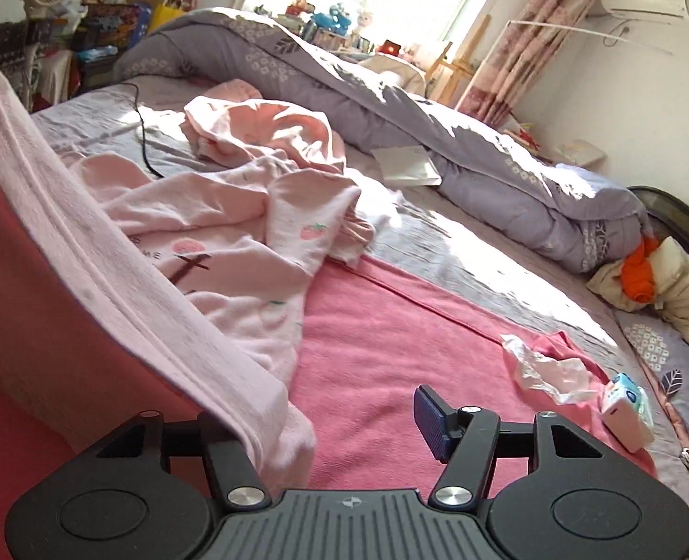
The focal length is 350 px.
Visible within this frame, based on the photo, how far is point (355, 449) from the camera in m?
0.227

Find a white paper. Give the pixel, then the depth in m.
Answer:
(406,166), 0.784 m

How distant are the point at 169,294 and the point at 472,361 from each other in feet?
1.195

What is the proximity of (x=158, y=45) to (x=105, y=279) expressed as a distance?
0.988 metres

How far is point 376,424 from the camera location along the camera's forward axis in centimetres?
25.3

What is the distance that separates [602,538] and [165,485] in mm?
79

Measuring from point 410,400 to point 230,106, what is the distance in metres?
0.607

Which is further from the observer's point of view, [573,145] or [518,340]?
[573,145]

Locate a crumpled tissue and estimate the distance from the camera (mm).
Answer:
[543,366], 436 mm

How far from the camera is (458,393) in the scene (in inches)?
12.93

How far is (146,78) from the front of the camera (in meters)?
0.706

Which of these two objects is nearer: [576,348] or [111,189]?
[111,189]

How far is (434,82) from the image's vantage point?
205.1 centimetres

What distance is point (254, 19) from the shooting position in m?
0.741

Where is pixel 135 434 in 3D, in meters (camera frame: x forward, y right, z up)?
(0.074, -0.055, -0.039)

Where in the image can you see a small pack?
(627,409)

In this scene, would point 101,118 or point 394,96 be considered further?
point 394,96

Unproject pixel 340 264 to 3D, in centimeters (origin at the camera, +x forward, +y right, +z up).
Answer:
(41.3, -0.5, 1.8)

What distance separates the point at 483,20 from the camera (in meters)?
1.729

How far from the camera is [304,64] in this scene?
0.781 metres
